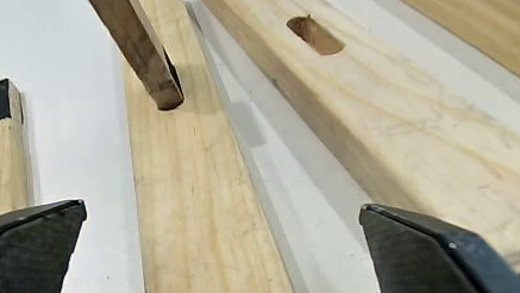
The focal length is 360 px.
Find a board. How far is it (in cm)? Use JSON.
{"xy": [417, 145], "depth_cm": 10.8}
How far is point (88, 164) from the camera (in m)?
0.156
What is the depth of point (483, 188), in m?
0.097
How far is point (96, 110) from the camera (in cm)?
17.6
